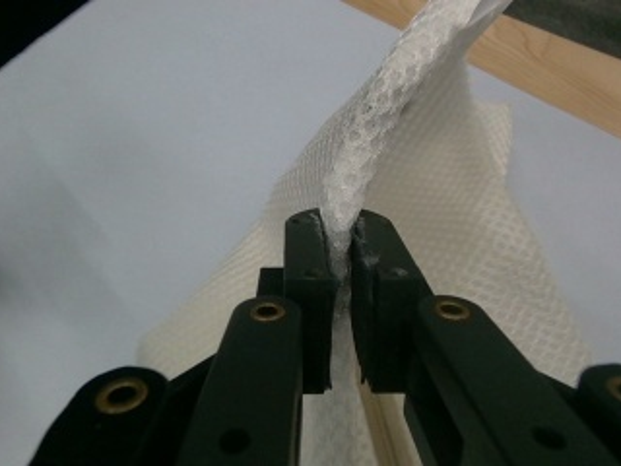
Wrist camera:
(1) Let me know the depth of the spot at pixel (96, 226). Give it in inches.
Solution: 10.6 in
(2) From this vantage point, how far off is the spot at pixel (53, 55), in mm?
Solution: 368 mm
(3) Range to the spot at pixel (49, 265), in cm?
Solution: 26.3 cm
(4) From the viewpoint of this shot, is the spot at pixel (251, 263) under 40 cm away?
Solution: yes
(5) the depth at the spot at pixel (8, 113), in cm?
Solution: 34.3 cm
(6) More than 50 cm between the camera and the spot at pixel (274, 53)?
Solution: no
